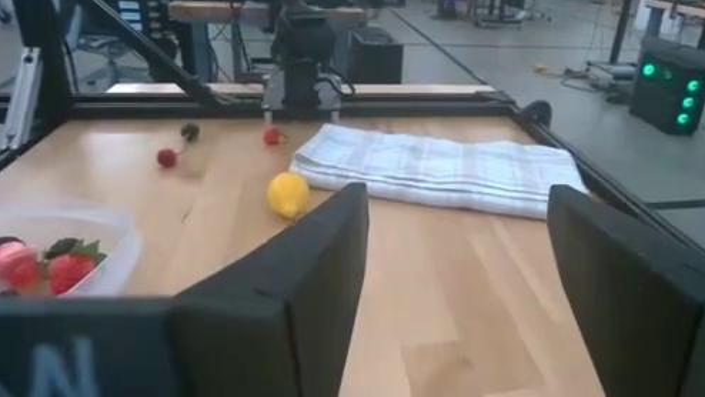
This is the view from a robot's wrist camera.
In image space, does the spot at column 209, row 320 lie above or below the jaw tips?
In the camera image, the spot at column 209, row 320 is below the jaw tips.
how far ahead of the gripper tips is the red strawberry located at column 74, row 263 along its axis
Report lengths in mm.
The red strawberry located at column 74, row 263 is 191 mm ahead.
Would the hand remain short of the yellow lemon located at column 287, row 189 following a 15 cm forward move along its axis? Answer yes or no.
yes
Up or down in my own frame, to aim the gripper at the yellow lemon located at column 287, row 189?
It's down.
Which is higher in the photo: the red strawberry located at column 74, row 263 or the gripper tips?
In the photo, the gripper tips appear higher than the red strawberry located at column 74, row 263.
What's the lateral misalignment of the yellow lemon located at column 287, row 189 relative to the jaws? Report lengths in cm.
I'd say 13.3 cm to the left.
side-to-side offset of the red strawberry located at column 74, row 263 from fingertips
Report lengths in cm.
Best guess: 26.0 cm to the left.
